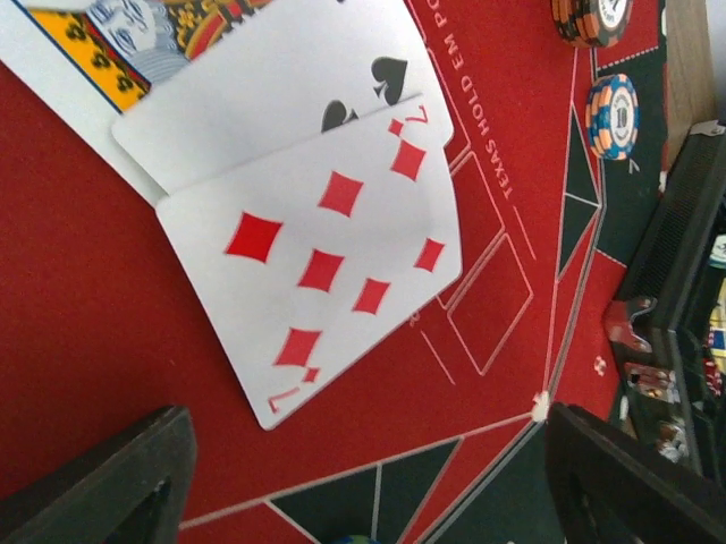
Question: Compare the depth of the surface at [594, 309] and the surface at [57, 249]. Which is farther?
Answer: The surface at [594, 309] is further away.

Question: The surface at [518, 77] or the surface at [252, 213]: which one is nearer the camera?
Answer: The surface at [252, 213], by the look of it.

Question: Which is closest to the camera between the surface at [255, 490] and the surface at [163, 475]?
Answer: The surface at [163, 475] is the nearer one.

